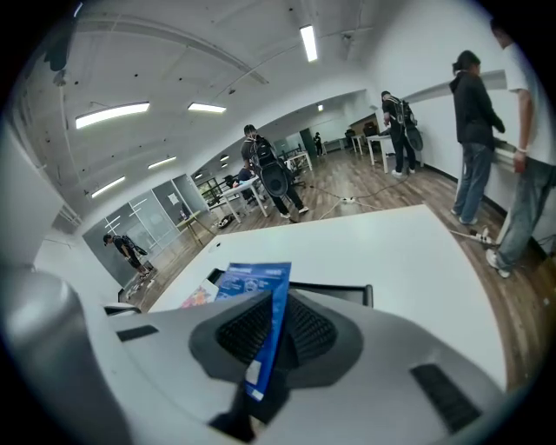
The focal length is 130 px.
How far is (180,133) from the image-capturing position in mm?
3353

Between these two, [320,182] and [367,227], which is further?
[320,182]

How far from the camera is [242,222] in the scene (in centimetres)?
284.2

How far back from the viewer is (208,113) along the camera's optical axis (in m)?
3.15

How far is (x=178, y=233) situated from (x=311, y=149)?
6.43m

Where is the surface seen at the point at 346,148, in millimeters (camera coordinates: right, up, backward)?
(2823, 3271, -4740)

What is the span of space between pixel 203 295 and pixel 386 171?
3.25 meters

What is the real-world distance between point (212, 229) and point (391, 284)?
3685 mm

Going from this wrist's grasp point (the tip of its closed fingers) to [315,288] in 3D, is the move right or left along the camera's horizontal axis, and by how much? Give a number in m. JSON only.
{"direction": "right", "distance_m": 0.047}

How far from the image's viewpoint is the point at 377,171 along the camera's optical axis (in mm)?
2324

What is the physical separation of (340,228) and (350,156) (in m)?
5.27

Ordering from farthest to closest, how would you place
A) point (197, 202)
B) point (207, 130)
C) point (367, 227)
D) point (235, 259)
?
point (197, 202)
point (207, 130)
point (235, 259)
point (367, 227)

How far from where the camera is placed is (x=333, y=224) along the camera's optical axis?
33.0 centimetres

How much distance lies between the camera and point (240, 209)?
3576mm

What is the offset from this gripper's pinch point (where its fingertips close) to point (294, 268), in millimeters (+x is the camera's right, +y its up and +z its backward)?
(37, -36, -158)

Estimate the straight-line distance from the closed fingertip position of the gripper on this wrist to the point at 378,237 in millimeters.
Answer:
245

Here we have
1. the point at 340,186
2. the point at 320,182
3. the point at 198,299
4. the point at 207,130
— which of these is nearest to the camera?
the point at 198,299

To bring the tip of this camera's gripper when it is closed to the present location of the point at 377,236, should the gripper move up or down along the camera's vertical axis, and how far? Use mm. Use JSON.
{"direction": "up", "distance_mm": 29}

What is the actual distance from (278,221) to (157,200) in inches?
197.31

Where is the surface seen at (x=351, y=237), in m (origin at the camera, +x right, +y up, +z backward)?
(0.157, -0.027, -0.266)

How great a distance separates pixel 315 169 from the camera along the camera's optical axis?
429.8 cm

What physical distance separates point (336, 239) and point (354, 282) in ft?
0.38

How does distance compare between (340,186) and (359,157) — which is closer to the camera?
(340,186)

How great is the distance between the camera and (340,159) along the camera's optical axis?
4.20 m

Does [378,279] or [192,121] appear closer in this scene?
[378,279]

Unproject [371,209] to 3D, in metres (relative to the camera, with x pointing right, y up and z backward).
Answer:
(1.195, 0.213, -1.499)

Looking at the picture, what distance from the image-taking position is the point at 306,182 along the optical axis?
346.5 cm
